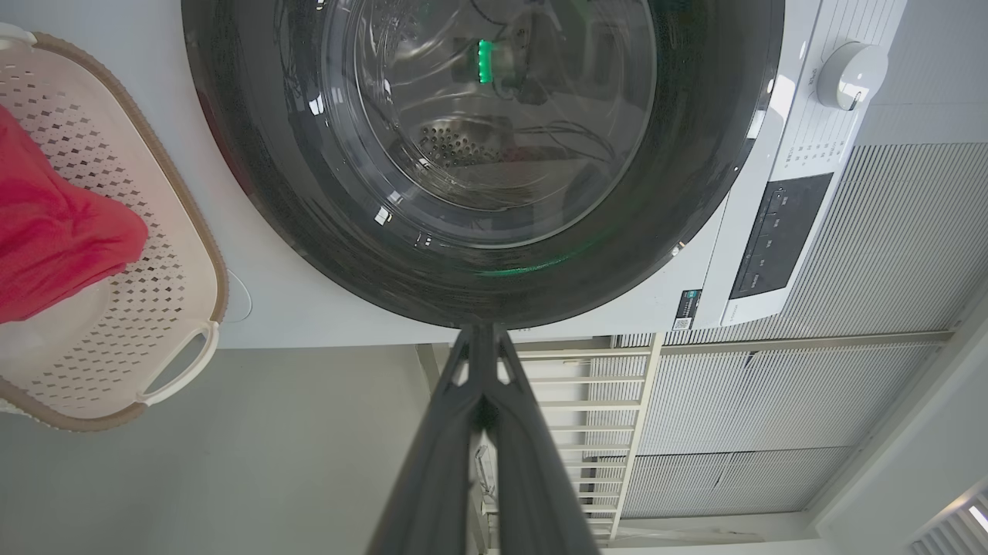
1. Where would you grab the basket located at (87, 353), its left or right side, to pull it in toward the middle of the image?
Right.
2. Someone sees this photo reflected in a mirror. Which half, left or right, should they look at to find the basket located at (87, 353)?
Right.
